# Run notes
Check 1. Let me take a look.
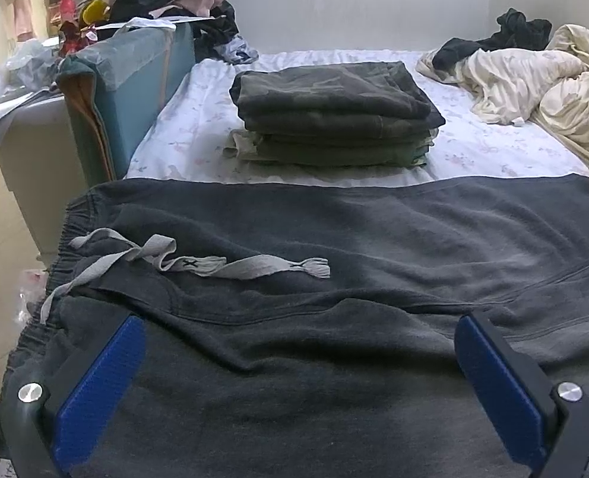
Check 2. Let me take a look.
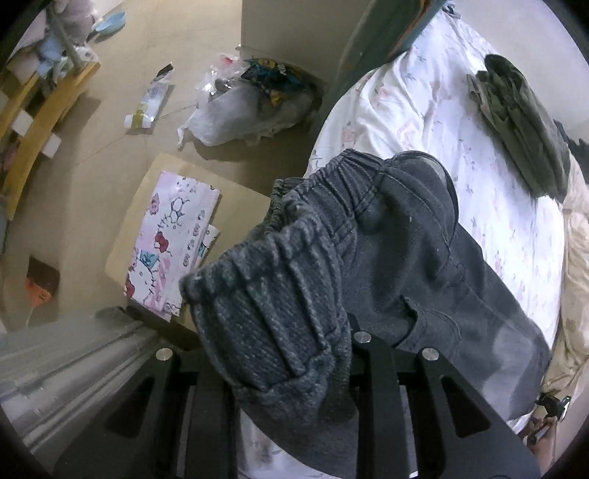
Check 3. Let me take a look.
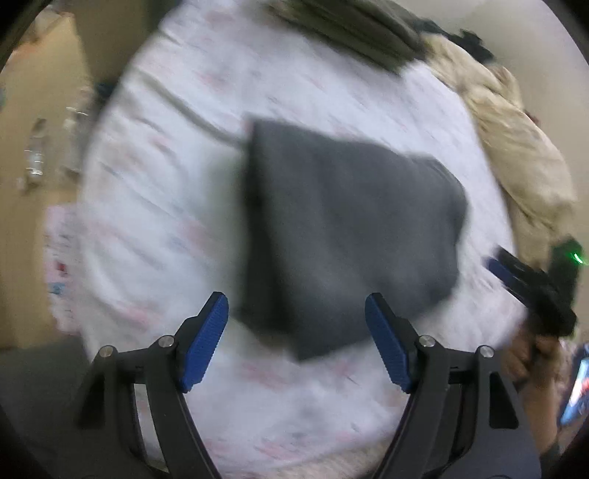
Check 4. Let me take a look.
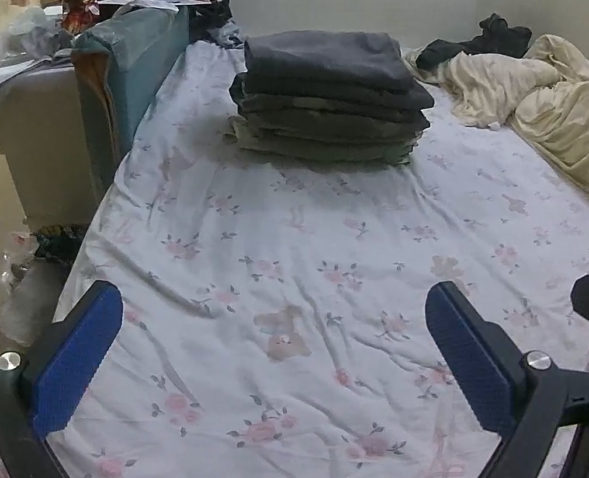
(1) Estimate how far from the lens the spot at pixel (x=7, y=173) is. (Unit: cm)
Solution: 118.9 cm.
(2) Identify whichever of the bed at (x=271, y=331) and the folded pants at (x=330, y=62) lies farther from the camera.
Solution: The folded pants.
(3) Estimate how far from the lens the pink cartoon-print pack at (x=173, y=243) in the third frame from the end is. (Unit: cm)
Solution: 46.6 cm.
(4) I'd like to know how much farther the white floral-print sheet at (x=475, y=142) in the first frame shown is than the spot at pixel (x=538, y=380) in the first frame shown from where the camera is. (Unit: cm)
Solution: 58.2 cm.
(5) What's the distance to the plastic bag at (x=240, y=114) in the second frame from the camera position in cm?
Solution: 58.2 cm.
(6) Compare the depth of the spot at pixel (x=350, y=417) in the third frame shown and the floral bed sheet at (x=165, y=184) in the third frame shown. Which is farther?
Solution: The spot at pixel (x=350, y=417) in the third frame shown.
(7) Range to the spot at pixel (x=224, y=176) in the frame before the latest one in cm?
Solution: 20.1 cm.
